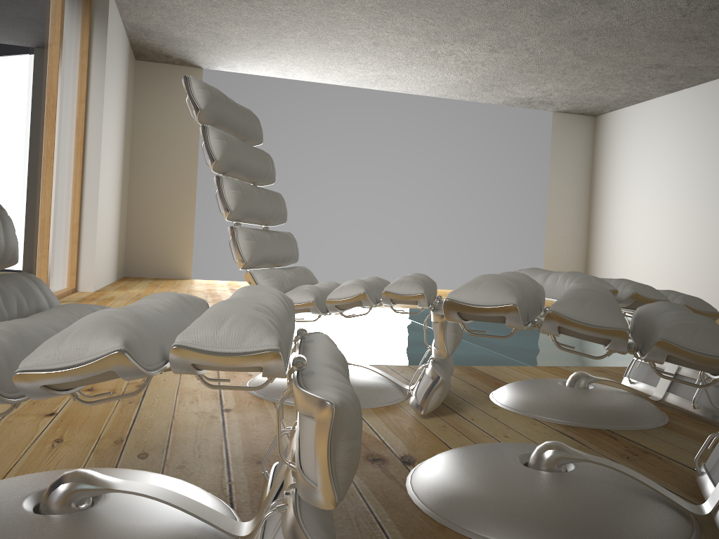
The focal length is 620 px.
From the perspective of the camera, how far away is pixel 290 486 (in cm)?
83

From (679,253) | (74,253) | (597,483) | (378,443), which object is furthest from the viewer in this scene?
(679,253)

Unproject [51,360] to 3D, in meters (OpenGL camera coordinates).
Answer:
(-0.34, -0.12, -0.68)

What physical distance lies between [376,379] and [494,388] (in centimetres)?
48

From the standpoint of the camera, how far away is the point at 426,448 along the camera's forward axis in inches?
58.9

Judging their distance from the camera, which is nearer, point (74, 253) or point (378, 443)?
point (378, 443)

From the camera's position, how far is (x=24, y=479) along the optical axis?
1039 mm

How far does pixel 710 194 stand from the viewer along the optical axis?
6.52 metres

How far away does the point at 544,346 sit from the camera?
335 centimetres

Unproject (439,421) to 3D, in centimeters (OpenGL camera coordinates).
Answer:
(22, -48, -174)

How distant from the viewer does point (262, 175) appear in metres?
2.24

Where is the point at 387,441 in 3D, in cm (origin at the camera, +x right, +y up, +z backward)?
(7, -47, -153)

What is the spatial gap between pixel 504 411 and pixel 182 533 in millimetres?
1215

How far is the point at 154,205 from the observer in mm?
7100

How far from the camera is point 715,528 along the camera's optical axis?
113 centimetres

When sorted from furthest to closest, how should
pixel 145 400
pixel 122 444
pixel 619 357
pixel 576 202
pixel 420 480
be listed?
pixel 576 202
pixel 619 357
pixel 145 400
pixel 122 444
pixel 420 480

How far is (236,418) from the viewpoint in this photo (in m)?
1.66

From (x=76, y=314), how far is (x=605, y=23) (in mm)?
5236

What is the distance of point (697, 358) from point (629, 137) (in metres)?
7.66

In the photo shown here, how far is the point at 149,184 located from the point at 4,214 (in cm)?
623

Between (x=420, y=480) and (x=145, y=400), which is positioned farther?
(x=145, y=400)

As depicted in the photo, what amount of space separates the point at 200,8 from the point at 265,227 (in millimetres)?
3798
